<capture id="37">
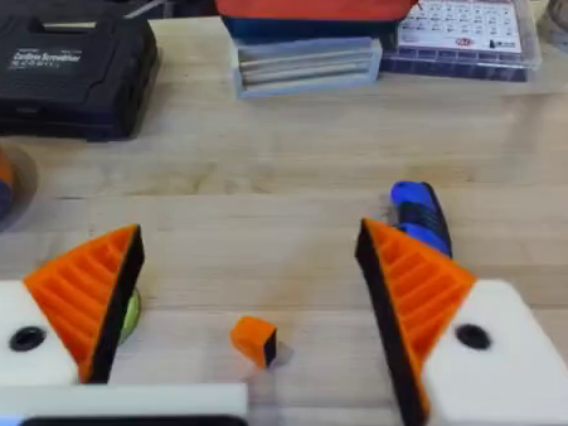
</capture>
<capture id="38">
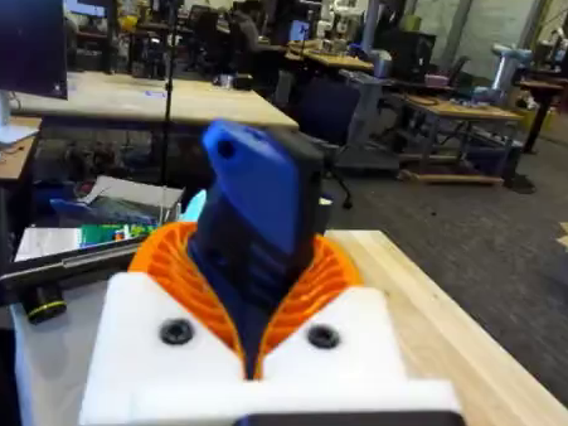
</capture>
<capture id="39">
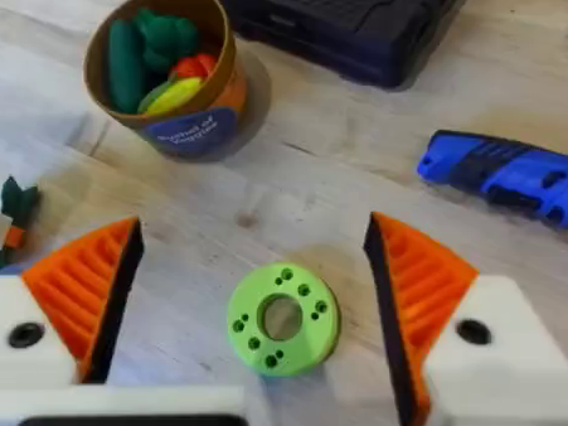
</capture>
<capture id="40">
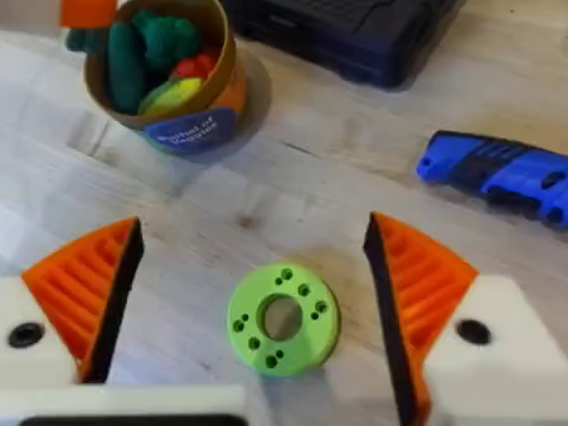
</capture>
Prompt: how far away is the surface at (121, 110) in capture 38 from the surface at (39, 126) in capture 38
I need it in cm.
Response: It's about 39.2 centimeters.

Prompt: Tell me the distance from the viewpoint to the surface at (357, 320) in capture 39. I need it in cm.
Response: The camera is 37.2 centimeters from the surface at (357, 320) in capture 39.

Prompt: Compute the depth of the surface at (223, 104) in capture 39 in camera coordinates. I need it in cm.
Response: Approximately 39.7 centimeters.

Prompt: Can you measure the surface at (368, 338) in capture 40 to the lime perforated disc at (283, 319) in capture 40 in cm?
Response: Best guess: 6.9 centimeters.

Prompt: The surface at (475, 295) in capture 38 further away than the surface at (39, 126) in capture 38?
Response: yep

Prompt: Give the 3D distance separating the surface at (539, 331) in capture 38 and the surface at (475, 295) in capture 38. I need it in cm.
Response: Estimated: 35.9 centimeters.

